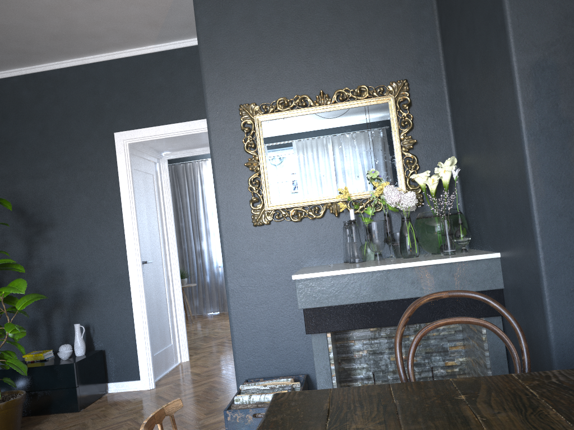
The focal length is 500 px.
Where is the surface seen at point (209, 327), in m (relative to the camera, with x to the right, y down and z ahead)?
(-1.16, 1.56, 7.40)

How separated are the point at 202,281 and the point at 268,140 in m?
6.31

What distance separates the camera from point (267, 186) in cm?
308

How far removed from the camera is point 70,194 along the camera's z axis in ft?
14.7

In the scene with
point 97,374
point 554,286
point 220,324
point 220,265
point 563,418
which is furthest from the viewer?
point 220,265

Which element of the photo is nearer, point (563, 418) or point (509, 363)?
point (563, 418)

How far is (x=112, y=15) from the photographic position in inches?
149

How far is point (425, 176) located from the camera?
2.81 meters

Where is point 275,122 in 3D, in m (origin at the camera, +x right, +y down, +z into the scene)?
(-0.07, -0.63, 3.09)

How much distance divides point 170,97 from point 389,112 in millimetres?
2198

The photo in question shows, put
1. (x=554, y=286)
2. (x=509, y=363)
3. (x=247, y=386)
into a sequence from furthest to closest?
(x=247, y=386) > (x=509, y=363) > (x=554, y=286)

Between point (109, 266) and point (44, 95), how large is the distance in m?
1.69

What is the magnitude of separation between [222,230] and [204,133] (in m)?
1.77

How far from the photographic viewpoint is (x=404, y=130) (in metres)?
2.98

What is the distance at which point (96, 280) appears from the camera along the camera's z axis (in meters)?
4.44

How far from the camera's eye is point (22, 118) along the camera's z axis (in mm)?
4563

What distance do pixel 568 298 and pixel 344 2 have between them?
2.17 meters

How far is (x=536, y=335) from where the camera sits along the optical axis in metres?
1.99

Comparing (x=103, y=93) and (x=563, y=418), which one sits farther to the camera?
(x=103, y=93)

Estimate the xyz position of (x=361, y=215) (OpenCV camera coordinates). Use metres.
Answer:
(0.45, -0.05, 3.03)

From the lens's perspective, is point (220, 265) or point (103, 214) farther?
point (220, 265)

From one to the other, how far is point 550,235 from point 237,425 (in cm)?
170

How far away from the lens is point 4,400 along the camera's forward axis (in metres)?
3.40
